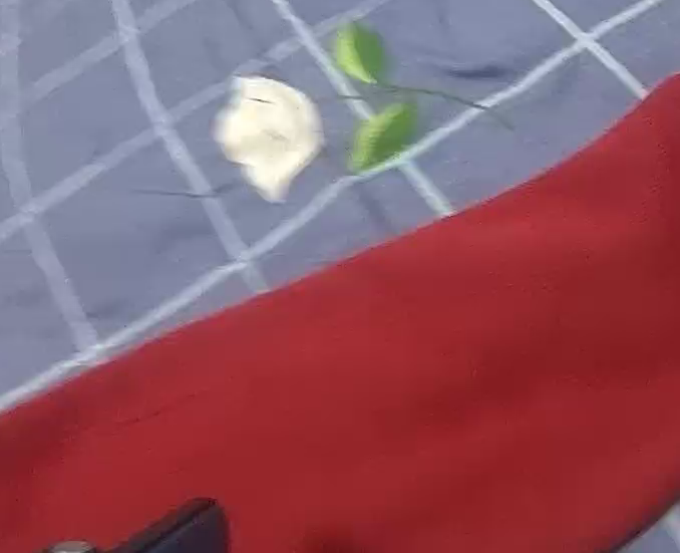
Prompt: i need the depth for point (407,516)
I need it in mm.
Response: 182

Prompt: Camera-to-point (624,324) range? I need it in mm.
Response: 177

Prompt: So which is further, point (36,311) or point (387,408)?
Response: point (36,311)

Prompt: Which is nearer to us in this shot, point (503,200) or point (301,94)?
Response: point (503,200)

